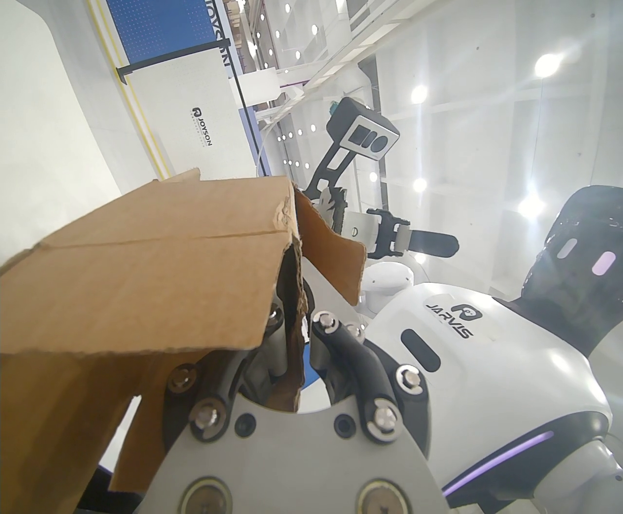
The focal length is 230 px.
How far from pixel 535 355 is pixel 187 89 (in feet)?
10.560

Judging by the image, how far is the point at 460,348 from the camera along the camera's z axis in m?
0.263

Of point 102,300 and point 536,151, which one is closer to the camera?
point 102,300

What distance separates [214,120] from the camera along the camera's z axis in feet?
8.372

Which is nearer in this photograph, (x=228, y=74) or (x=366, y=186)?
(x=228, y=74)

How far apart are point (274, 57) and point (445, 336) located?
25.084 ft

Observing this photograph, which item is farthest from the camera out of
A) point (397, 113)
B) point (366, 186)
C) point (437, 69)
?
point (366, 186)

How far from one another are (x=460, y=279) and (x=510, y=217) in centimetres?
156.4

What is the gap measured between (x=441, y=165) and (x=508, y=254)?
1.941 metres

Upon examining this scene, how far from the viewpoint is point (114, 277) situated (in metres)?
0.076

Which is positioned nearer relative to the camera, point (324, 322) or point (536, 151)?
point (324, 322)

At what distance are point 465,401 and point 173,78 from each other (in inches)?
129.15

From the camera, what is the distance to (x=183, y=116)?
2.487 metres

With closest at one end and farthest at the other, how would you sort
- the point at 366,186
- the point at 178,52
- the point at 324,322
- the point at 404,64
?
the point at 324,322 < the point at 178,52 < the point at 404,64 < the point at 366,186

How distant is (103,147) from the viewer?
1652mm

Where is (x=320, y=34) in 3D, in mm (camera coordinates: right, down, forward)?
(484, -4933, 4794)

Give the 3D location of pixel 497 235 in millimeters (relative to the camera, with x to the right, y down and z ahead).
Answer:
(3338, -428, 3738)

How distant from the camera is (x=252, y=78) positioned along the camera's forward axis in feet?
15.936

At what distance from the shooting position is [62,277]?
0.077 metres

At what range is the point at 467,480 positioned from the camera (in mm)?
224

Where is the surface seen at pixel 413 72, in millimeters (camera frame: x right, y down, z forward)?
(2123, -3448, 4042)

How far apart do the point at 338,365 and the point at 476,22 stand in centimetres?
504.7

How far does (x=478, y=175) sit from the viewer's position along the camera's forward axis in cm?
371.5
